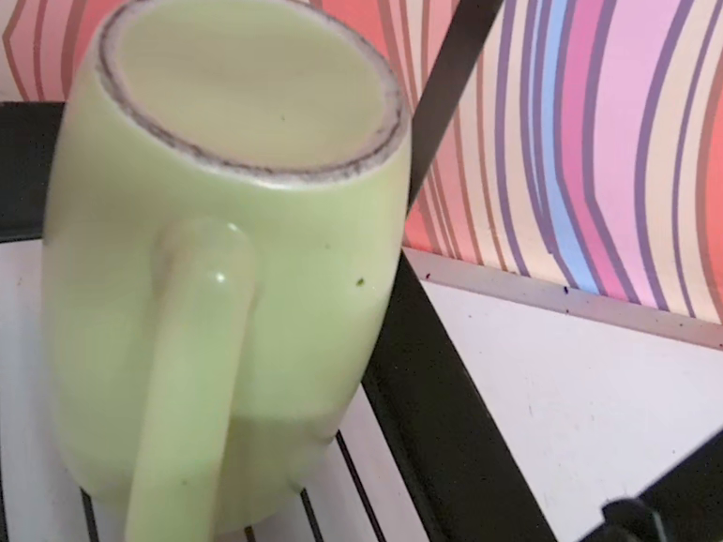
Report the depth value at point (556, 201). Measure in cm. 30.7
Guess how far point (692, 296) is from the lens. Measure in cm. 34.7
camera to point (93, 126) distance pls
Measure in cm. 10.1
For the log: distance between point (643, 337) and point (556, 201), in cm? 7.5
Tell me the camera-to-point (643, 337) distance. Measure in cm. 30.8
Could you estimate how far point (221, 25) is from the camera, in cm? 11.9
